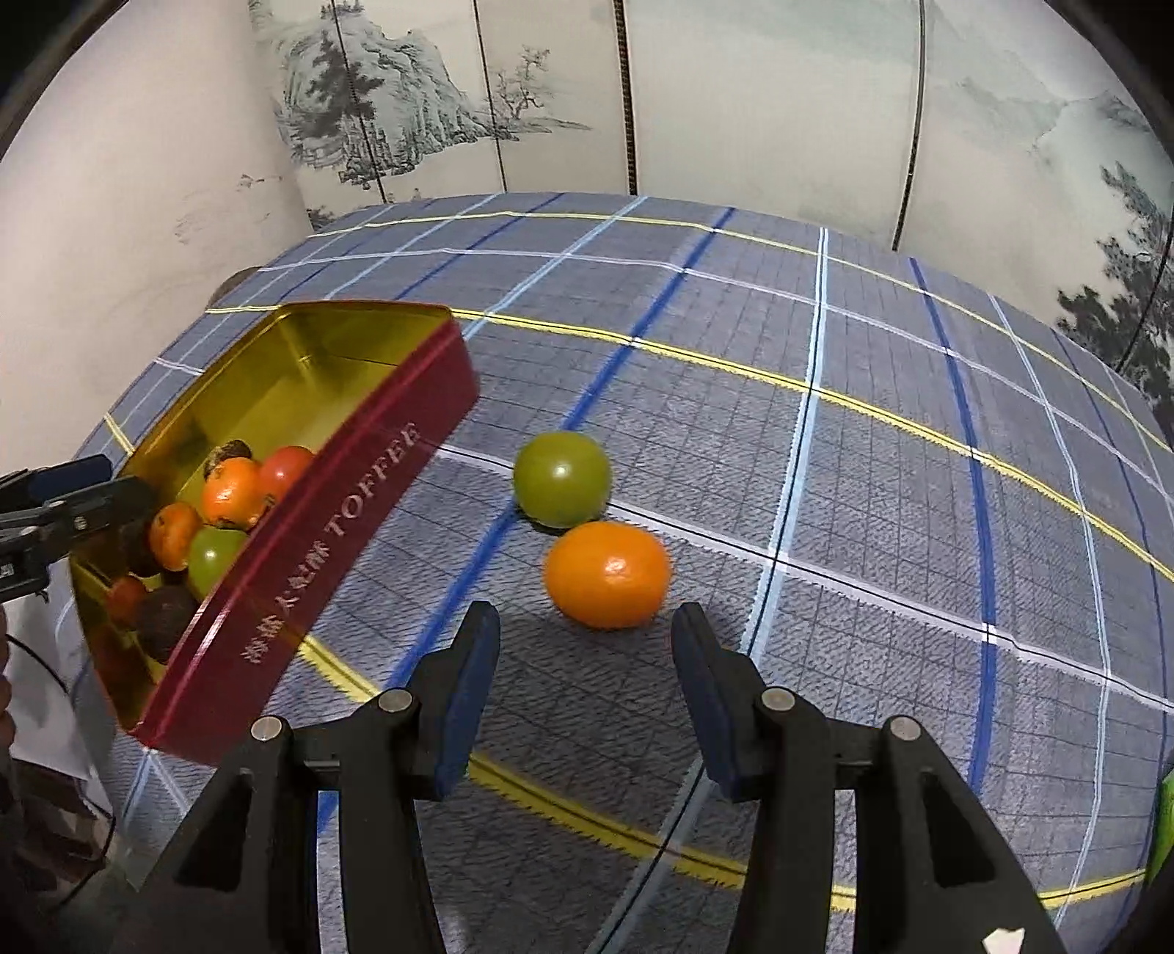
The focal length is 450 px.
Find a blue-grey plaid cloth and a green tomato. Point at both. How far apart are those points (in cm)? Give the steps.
Blue-grey plaid cloth: pixel (880, 514), depth ~ 16.4 cm
Green tomato: pixel (560, 478), depth ~ 15.2 cm
Offset in the image plane ~ 13.6 cm
Depth offset = 16.4 - 15.2 = 1.2 cm
Distance = sqrt(offset in the image plane**2 + depth offset**2) = sqrt(13.6**2 + 1.2**2) = 13.7 cm
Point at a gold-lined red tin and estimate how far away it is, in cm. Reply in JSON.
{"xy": [352, 505], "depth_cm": 16.4}
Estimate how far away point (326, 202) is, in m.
1.216
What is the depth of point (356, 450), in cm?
15.8
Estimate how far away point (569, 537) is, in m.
0.139
